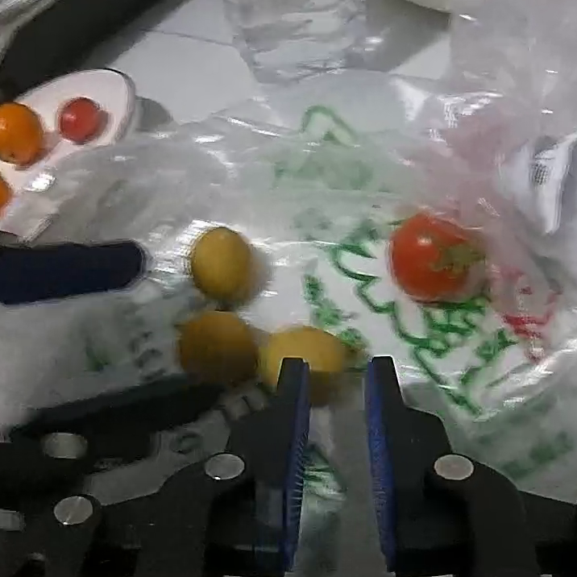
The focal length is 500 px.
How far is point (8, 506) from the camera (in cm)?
8.0
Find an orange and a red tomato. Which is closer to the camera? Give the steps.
Orange: at (12, 130), depth ≈ 24.6 cm
Red tomato: at (433, 257), depth ≈ 14.7 cm
Comparison: 14.7 < 24.6
Closer to the camera: red tomato
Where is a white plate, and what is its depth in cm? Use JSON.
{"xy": [110, 90], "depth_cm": 26.2}
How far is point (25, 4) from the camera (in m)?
0.298
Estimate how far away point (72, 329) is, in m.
0.184
